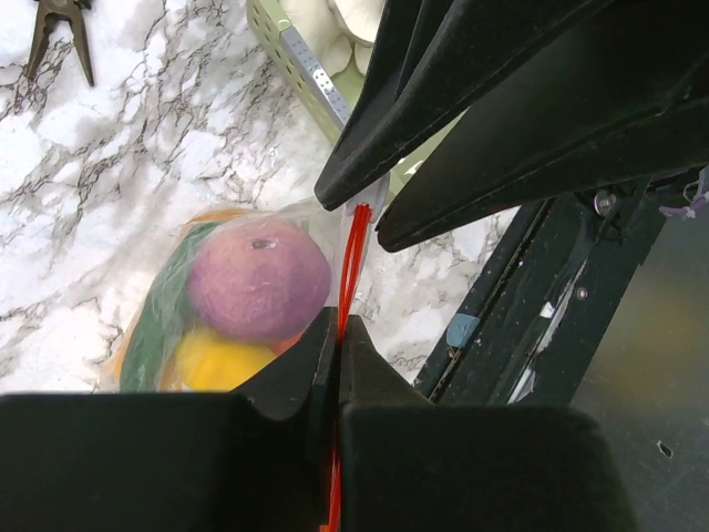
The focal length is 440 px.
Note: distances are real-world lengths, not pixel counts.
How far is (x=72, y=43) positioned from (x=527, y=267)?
429mm

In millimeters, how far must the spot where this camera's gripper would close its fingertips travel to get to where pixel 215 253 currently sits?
96

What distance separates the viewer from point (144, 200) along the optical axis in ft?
1.083

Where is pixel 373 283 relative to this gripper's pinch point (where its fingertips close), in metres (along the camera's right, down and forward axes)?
(0.021, -0.008, 0.230)

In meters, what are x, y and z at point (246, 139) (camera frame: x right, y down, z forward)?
(-0.091, -0.108, 0.354)

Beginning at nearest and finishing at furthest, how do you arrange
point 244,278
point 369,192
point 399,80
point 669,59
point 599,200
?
point 669,59 < point 399,80 < point 369,192 < point 244,278 < point 599,200

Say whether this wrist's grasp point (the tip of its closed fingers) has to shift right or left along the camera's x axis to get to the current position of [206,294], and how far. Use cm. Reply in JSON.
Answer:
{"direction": "left", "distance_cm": 6.8}

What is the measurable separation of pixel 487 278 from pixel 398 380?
34.6 centimetres

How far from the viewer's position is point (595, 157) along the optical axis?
0.081m

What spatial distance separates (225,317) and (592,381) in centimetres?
38.8

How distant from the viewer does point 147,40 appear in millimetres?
336

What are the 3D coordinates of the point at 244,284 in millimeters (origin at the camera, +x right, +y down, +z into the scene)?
(-54, 6, 208)

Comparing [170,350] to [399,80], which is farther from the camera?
[170,350]

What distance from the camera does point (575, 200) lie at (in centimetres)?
44.4

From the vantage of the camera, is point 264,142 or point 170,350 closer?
point 170,350

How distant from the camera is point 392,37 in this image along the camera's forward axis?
0.105 meters

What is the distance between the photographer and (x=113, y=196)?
0.324m

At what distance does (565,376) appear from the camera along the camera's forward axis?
427 millimetres

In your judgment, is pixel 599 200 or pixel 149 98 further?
pixel 599 200

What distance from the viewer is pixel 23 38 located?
313mm

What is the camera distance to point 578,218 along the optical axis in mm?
443

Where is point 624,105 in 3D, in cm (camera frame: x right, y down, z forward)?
(4.5, -2.8, 7.2)

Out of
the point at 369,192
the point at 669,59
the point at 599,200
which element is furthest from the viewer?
the point at 599,200

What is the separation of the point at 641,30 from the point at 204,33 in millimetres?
355

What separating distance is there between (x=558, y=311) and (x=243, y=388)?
16.25 inches

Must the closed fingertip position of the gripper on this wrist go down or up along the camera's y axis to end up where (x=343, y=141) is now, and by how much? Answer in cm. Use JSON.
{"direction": "up", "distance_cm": 5.1}

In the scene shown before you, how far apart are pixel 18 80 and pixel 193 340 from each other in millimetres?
255
